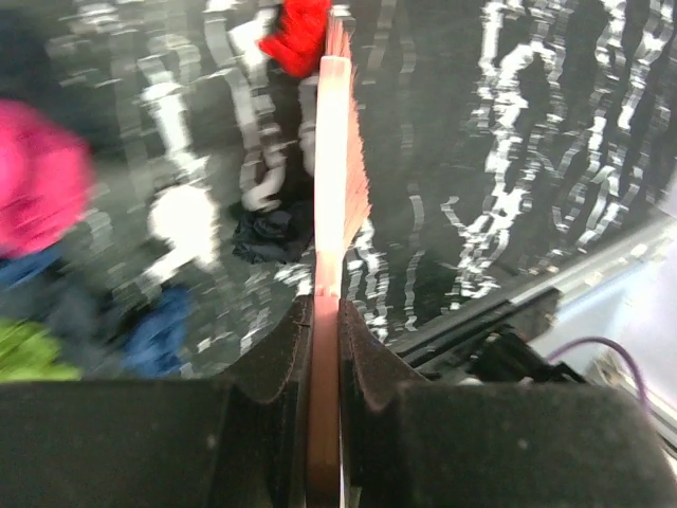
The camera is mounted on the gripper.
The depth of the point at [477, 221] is 33 cm.
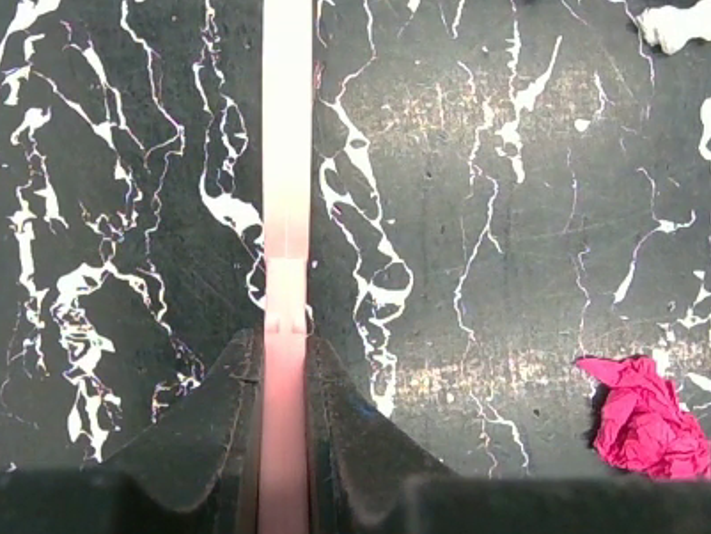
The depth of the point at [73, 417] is 32 cm.
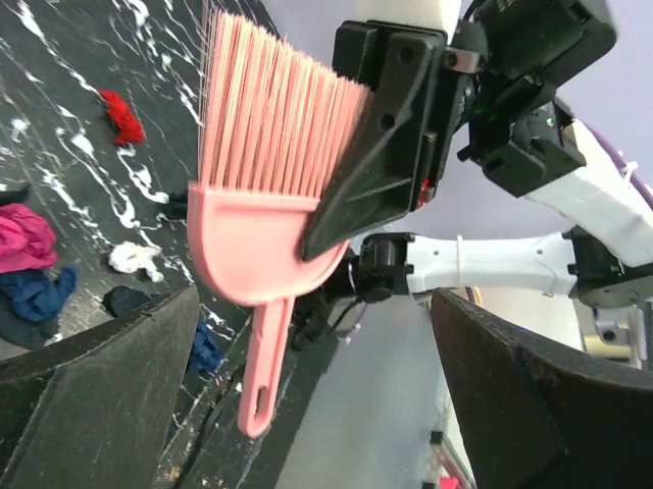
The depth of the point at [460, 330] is 12 cm.
